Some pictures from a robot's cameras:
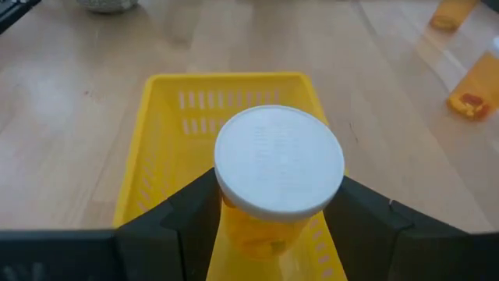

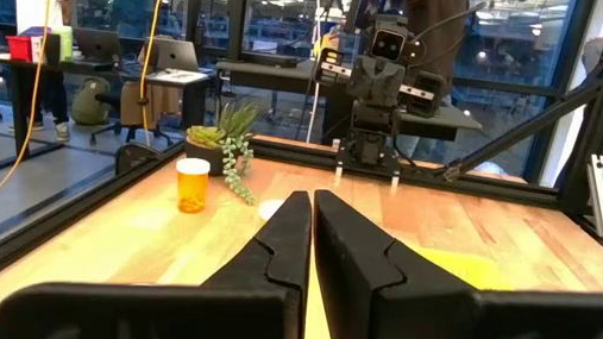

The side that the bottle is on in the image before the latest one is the right.
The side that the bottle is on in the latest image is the left.
